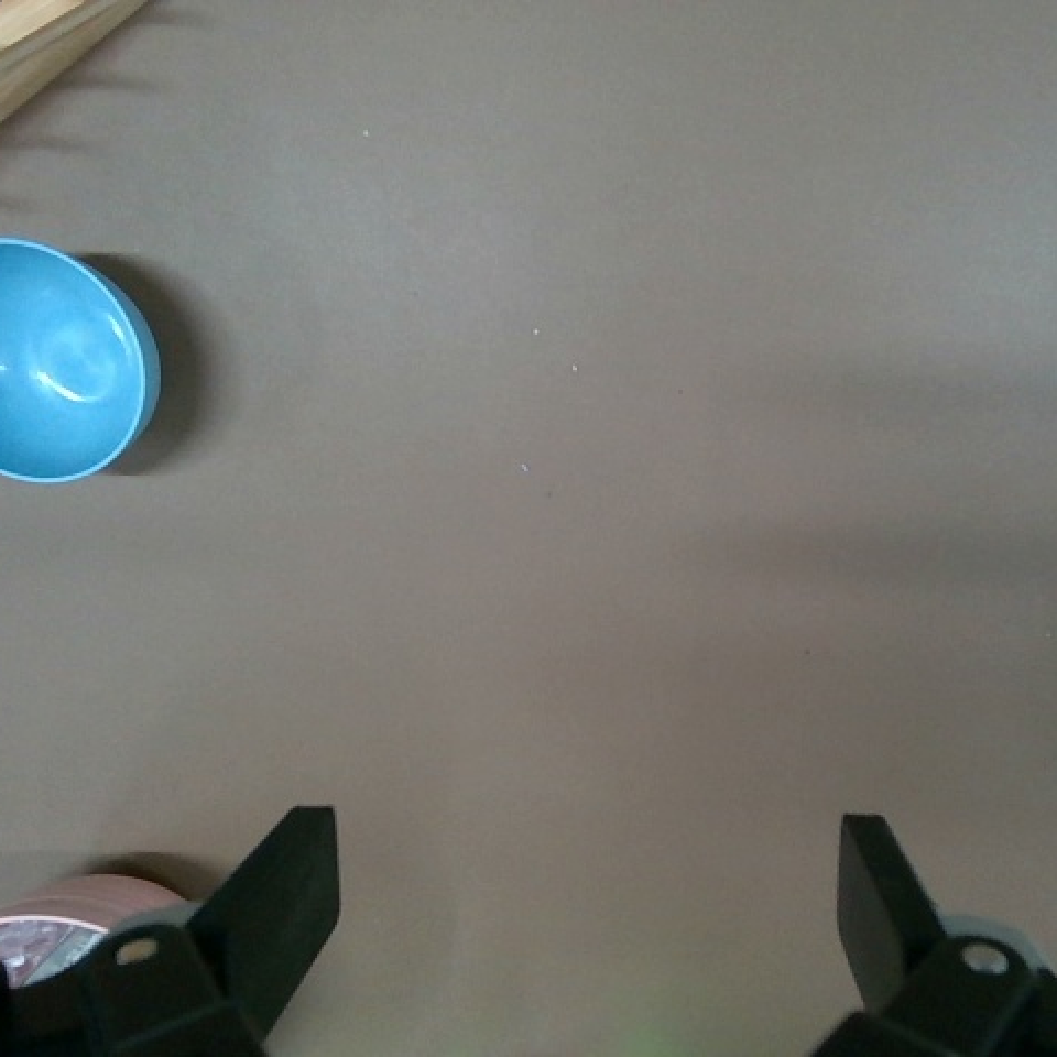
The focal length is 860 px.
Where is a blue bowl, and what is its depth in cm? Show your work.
Position in the image: (38, 362)
Edge pixels: (46, 247), (46, 483)
Size in pixels = 483 - 247 = 236 px
Real size ≈ 13.5 cm
Distance = focal length · real size / size in pixels = 860 · 13.5 / 236 = 49.2 cm
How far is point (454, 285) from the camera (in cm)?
52.0
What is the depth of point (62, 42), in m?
0.473
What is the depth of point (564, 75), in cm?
49.2
